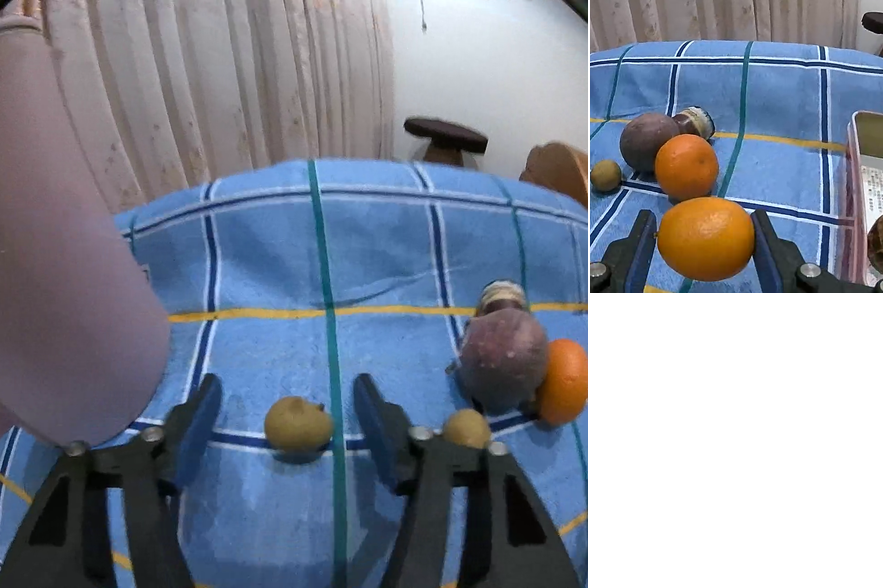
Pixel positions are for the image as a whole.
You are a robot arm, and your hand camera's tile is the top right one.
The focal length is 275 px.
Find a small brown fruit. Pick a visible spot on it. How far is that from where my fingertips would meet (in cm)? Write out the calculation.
Where the fingertips would meet: at (702, 221), depth ≈ 12.9 cm
Small brown fruit: at (606, 175), depth ≈ 20.9 cm
Ahead = object depth - fingertip depth = 20.9 - 12.9 = 8.0 cm
Right of the fingertips ≈ -7.5 cm
Down from the fingertips ≈ -1.4 cm
Straight-line distance = sqrt(ahead^2 + right^2 + down^2) = sqrt(8.0^2 + (-7.5)^2 + (-1.4)^2) = 11.1 cm
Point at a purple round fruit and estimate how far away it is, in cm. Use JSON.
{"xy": [648, 141], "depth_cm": 20.1}
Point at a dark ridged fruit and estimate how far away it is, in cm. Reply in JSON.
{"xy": [697, 120], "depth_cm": 23.5}
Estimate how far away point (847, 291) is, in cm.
6.7
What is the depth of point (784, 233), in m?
0.167
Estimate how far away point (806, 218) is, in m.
0.174
